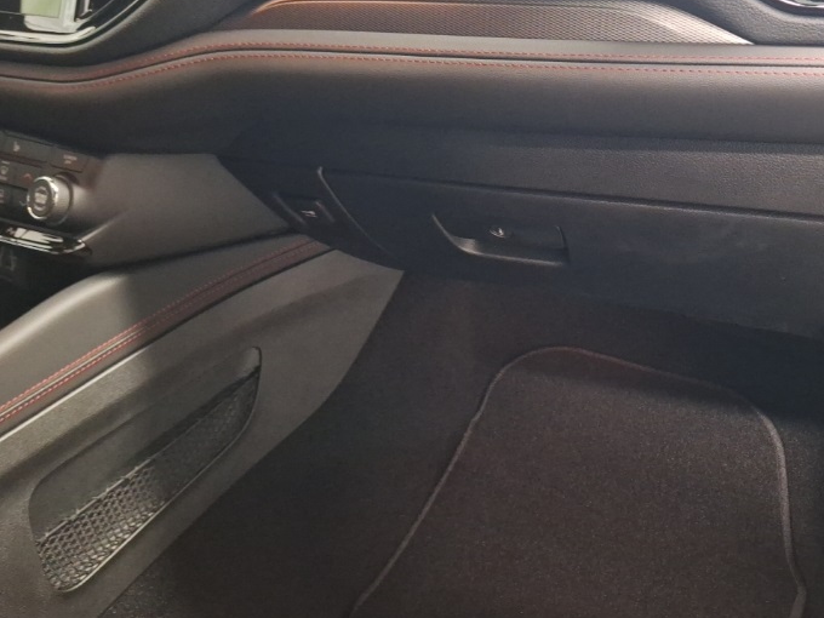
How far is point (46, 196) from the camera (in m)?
0.555
